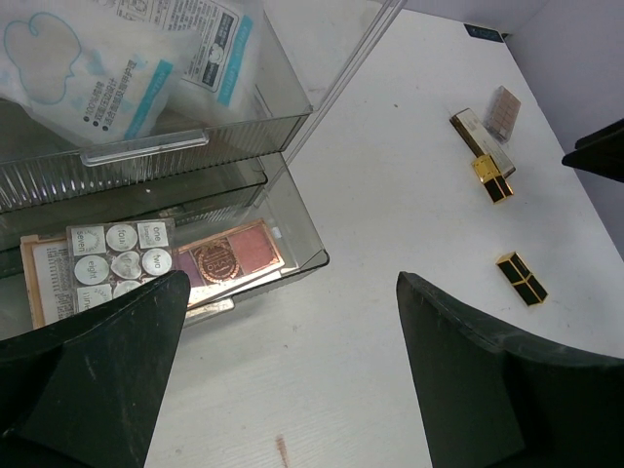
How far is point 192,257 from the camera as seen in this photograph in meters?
0.296

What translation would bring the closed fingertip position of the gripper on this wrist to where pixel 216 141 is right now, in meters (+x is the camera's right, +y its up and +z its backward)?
(-0.053, 0.080, -0.105)

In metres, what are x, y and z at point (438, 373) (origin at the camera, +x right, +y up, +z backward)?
(0.037, -0.037, -0.104)

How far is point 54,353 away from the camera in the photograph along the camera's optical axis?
0.239ft

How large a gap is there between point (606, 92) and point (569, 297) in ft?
1.401

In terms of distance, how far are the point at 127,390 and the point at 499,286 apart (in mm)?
522

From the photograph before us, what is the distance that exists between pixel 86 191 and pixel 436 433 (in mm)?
231

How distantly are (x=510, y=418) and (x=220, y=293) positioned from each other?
0.250 m

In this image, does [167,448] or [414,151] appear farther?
[414,151]

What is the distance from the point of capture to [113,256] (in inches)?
10.28

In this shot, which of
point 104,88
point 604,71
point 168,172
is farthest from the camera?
point 604,71

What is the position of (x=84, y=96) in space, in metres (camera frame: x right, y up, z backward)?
(-0.125, 0.081, -0.216)

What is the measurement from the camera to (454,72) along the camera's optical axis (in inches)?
26.57

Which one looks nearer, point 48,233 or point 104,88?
point 104,88

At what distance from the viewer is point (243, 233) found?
32.3 centimetres

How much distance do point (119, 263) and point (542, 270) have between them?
0.574 m

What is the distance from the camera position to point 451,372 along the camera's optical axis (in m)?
0.095

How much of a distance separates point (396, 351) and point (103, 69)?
365mm

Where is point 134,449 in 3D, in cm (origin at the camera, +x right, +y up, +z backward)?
(-4.8, -5.9, -10.6)

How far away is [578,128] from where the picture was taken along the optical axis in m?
0.759

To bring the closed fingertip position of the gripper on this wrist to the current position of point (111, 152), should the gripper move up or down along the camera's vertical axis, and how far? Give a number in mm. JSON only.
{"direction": "up", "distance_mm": 63}

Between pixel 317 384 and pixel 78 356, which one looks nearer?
pixel 78 356

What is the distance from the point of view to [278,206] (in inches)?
15.94

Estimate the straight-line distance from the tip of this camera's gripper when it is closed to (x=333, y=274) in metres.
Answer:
0.273

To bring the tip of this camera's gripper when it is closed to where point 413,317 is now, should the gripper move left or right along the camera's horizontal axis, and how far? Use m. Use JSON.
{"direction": "right", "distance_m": 0.042}

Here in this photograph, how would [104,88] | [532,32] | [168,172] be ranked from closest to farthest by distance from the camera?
1. [104,88]
2. [168,172]
3. [532,32]

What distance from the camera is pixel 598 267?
629mm
